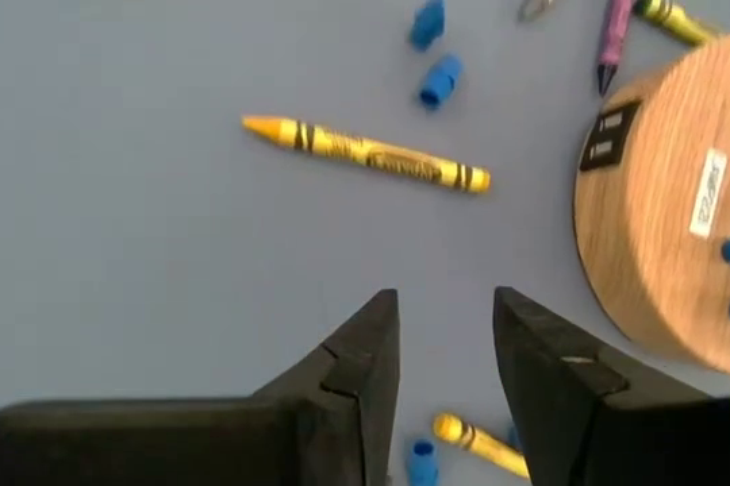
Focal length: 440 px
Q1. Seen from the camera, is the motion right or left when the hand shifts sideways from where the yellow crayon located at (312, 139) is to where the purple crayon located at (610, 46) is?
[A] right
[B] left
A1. [A] right

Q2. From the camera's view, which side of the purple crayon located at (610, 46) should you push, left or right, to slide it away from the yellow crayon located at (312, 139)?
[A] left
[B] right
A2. [A] left

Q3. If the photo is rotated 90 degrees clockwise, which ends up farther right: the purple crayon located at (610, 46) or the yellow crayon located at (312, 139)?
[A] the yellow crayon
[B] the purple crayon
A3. [B] the purple crayon

